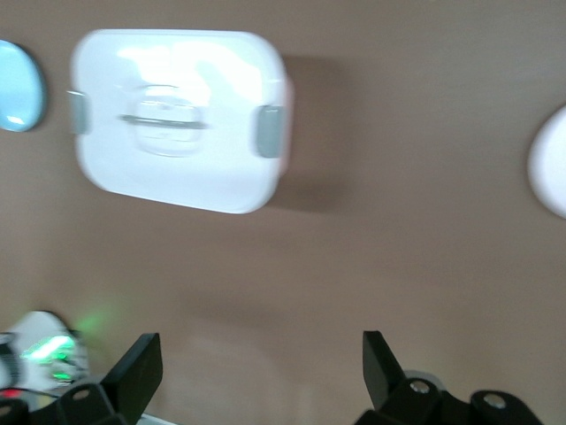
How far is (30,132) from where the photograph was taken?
0.783m

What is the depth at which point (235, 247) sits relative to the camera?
683 mm

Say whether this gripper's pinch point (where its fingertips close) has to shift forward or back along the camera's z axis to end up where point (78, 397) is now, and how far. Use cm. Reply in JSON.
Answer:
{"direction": "back", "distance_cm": 6.3}

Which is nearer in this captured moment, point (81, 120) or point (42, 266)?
point (81, 120)

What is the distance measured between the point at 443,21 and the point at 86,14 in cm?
65.2

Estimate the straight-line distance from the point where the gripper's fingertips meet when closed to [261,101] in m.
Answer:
0.344

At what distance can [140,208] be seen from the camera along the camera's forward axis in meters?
0.735

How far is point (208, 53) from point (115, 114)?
0.589ft

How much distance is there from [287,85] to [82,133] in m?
0.340

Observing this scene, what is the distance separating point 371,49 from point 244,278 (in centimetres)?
47.3

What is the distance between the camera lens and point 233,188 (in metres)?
0.483

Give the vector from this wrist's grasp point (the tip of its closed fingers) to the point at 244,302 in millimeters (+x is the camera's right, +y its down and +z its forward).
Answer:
(-73, 123, 545)

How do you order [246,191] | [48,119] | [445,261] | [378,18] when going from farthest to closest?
[48,119]
[445,261]
[378,18]
[246,191]

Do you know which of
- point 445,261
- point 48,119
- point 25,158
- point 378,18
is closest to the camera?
point 378,18

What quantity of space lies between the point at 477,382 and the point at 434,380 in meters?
0.069

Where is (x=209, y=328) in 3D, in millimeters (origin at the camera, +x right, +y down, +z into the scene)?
(-168, 252, 755)

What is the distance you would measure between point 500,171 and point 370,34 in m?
0.286

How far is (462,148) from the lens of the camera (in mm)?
519

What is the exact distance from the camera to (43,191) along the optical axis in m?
0.815

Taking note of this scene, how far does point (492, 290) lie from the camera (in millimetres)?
554

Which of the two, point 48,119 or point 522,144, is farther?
point 48,119

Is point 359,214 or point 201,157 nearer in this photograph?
point 201,157

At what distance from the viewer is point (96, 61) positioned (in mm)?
500

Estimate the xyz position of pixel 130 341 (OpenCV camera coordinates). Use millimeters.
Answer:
(-384, 316, 844)

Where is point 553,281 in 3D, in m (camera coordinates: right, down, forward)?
(0.414, 0.104, 0.524)

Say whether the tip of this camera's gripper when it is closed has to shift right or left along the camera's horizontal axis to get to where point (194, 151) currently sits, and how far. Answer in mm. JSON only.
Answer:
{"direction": "left", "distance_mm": 119}

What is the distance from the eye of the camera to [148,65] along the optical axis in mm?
479
